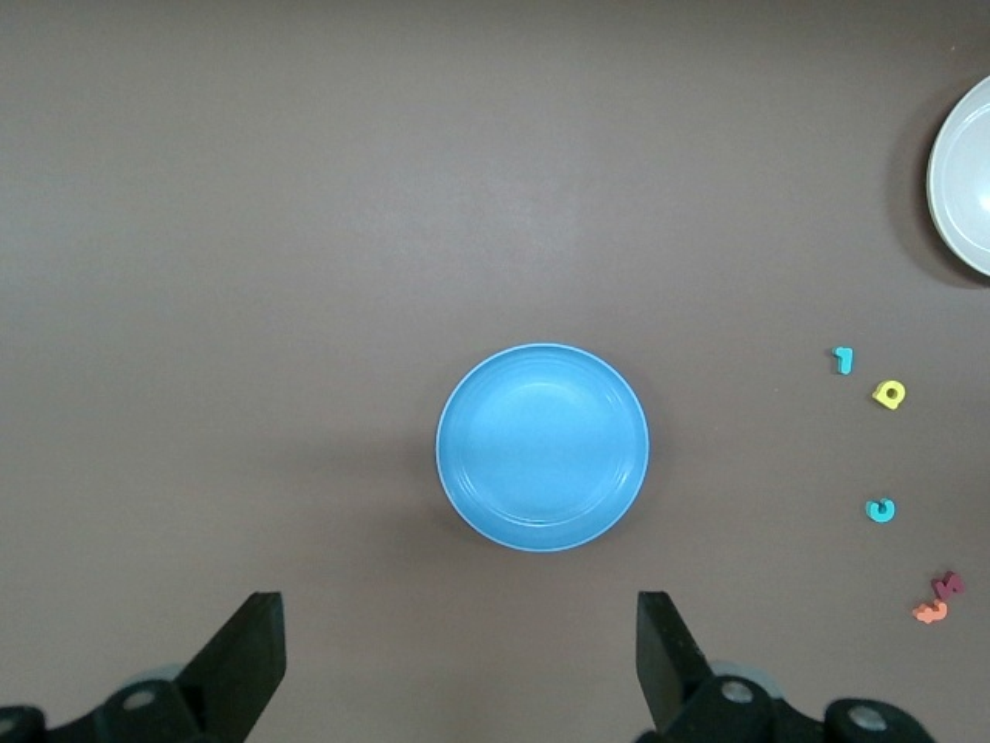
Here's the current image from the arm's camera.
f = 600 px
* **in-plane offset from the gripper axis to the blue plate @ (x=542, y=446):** right by 5.0 centimeters, then down by 3.9 centimeters
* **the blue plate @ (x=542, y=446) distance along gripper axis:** 40.7 centimeters
